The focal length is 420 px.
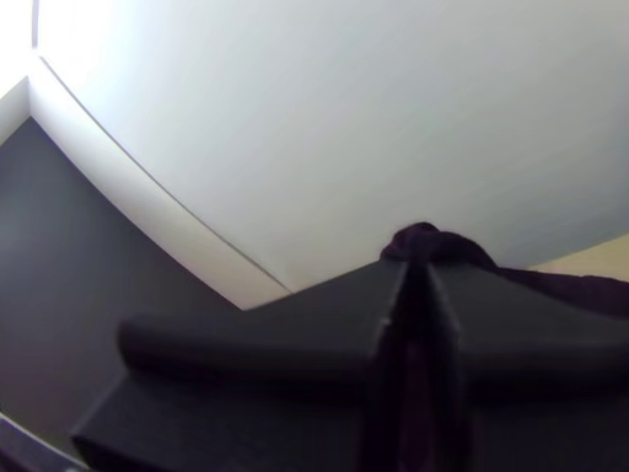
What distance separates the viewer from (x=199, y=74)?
0.793m

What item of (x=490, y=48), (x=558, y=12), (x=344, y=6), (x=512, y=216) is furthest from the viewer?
(x=512, y=216)

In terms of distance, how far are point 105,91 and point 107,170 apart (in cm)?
47.9

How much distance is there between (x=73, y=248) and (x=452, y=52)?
1684 mm

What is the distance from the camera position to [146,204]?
1492 mm

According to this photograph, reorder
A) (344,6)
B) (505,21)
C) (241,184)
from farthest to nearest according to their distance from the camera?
(241,184) → (344,6) → (505,21)

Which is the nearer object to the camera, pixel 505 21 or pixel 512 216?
pixel 505 21

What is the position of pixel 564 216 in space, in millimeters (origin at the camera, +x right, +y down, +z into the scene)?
(430, -20, 643)

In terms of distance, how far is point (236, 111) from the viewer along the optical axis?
825mm

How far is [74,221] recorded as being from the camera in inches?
64.17

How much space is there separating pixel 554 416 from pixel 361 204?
2.755 ft

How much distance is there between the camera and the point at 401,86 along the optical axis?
23.47 inches

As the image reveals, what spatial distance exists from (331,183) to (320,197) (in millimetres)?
65

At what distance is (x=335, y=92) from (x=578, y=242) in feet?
1.706

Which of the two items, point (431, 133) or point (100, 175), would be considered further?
point (100, 175)

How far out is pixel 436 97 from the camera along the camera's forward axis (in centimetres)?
58.1

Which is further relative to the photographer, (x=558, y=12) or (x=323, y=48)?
(x=323, y=48)

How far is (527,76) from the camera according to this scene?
48.2 cm

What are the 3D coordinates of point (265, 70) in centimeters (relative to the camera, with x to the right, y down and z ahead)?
(-9.4, -28.2, 69.8)

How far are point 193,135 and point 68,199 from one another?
104.2 centimetres

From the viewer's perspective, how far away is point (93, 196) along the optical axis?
169.3 cm

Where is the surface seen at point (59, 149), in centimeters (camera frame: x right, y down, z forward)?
(-117.9, -30.6, 163.4)

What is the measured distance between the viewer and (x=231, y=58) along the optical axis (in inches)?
28.12
